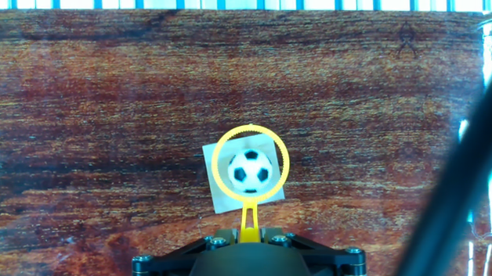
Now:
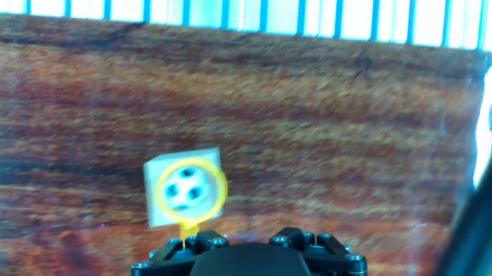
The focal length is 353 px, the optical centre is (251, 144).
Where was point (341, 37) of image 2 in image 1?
[382, 9]
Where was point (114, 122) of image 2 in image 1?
[155, 114]
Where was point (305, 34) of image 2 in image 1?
[344, 8]
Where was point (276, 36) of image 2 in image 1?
[315, 13]
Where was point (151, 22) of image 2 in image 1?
[186, 8]
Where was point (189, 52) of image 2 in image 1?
[227, 36]
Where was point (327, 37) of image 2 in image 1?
[368, 11]
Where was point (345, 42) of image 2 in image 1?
[386, 14]
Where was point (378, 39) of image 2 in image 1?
[419, 9]
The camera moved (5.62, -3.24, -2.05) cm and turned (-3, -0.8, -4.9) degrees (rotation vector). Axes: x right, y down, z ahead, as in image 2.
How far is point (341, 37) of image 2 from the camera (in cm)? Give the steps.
In image 1: (382, 9)
Lens distortion: small
Without the rotation = (382, 9) rotated by (3, 0.8, 4.9) degrees = (403, -1)
Disparity in x = 403 - 341 = 62 px
Pixels from centre = 403 - 251 = 152 px
Depth = (focal length · move right - pixels from centre · move ahead) / disparity = (353 · 5.62 - 152 · (-2.05)) / 62 = (1983.86 - (-311.6)) / 62 = 2295.46 / 62 = 37.0 cm
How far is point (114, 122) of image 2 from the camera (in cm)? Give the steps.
In image 1: (155, 114)
Lens distortion: small
Without the rotation = (155, 114) rotated by (3, 0.8, 4.9) degrees = (163, 88)
Disparity in x = 163 - 114 = 49 px
Pixels from centre = 163 - 251 = -88 px
Depth = (focal length · move right - pixels from centre · move ahead) / disparity = (353 · 5.62 - (-88) · (-2.05)) / 49 = (1983.86 - 180.4) / 49 = 1803.46 / 49 = 36.8 cm
